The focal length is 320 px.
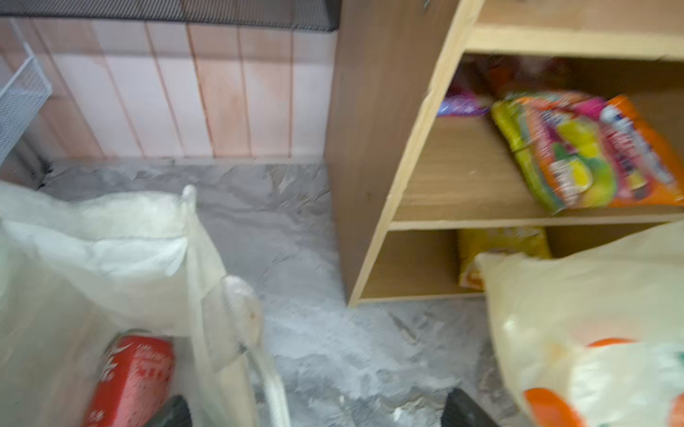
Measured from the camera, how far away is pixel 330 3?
31.1 cm

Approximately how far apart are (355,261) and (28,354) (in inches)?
11.37

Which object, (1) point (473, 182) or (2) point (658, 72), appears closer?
(1) point (473, 182)

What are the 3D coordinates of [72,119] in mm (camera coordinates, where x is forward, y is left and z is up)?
(467, 424, 137)

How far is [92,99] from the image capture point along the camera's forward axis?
0.452m

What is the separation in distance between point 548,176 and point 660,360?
0.590 feet

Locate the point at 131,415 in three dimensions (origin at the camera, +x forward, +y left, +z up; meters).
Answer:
(0.259, 0.188, -0.168)

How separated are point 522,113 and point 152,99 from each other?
0.496 meters

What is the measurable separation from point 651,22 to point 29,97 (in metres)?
0.579

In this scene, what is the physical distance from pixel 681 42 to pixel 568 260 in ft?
0.405

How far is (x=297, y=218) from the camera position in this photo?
48.5 cm

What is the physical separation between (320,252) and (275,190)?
13.0cm

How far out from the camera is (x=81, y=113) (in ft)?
1.524

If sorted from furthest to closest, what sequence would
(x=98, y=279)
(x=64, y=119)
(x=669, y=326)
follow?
(x=64, y=119) > (x=98, y=279) > (x=669, y=326)

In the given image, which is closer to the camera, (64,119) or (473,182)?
(473,182)

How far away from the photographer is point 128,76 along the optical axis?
0.440 meters

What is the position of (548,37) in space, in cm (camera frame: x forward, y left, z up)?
(17.6, -10.4, 8.4)

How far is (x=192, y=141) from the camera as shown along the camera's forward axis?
53.3 centimetres

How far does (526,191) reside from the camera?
1.082ft

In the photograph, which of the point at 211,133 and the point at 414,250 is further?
the point at 211,133

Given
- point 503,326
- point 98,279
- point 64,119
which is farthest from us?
point 64,119

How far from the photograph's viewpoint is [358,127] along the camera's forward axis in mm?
344

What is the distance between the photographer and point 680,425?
6.46 inches
